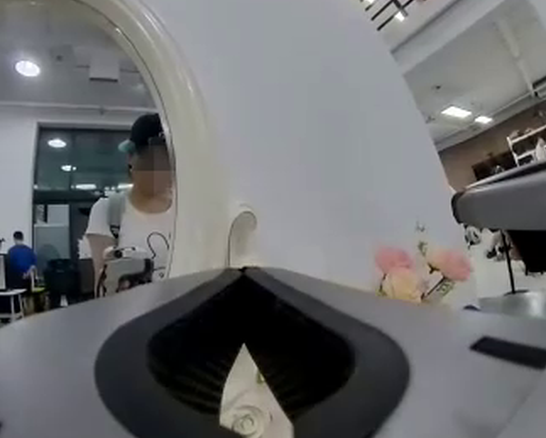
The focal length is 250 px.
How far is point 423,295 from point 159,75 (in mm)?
395

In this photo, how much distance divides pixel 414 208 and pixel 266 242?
0.43 m

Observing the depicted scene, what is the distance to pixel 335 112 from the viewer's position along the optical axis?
19.00 inches

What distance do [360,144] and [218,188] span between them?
352mm

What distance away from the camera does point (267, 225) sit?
13.40 inches

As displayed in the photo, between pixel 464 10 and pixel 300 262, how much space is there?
2.96 m

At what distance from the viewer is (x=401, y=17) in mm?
2294

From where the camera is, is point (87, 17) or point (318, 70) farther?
point (318, 70)

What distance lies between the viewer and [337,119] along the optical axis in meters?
0.48

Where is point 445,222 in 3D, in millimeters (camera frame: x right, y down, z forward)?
(488, 34, 687)

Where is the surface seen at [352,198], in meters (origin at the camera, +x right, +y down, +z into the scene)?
(0.141, -0.032, 0.453)

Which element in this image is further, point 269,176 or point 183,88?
point 269,176

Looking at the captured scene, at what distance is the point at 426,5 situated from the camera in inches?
72.39

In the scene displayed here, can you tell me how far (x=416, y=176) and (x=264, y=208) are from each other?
19.47 inches

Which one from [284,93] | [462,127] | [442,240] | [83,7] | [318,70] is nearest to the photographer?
[83,7]

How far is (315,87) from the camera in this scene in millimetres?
464

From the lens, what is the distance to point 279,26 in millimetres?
450

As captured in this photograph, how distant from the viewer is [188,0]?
31.9 cm

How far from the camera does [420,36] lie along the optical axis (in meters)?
2.10

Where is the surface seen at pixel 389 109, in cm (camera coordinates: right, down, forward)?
(34.0, -29.0, 65.0)

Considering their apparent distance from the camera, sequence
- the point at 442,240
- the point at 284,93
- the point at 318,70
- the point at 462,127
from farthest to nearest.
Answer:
the point at 462,127 → the point at 442,240 → the point at 318,70 → the point at 284,93

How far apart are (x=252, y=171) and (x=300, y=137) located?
0.390 feet

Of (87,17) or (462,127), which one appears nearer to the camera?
(87,17)
